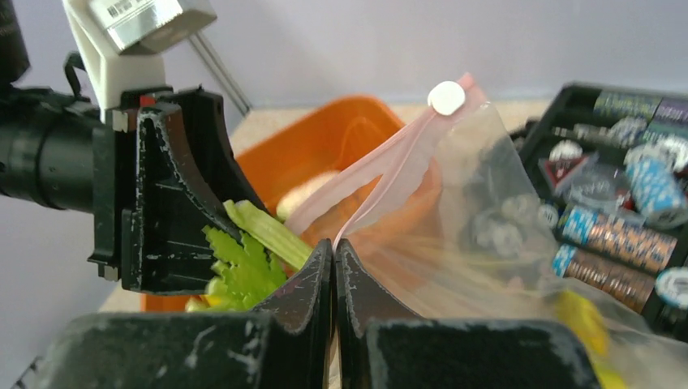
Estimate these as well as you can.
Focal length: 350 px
How far does the camera sit from the spot at (307,28)? A rough figure will do. Use a full sentence.
The spot at (307,28) appears at a camera distance of 72 cm.
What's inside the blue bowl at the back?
The bowl is orange, not blue; it holds something pale.
is the spot at (671,185) more distant from the lens than the green stalks located at (244,259)
Reply YES or NO.
YES
Which one is deeper in the image, the pinkish zipper located at (390,162) or the spot at (617,233)? Use a full sentence.
Depth comparison of the spot at (617,233) and the pinkish zipper located at (390,162): the farther is the spot at (617,233).
How much distance separates the camera from the spot at (60,245)? A rough figure will do. Use a full sentence.
The z-distance from the camera to the spot at (60,245) is 67 cm.
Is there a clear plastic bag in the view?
Yes, a see-through bag is in front of the gripper.
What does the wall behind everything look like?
Plain and pale, greyish-lavender.
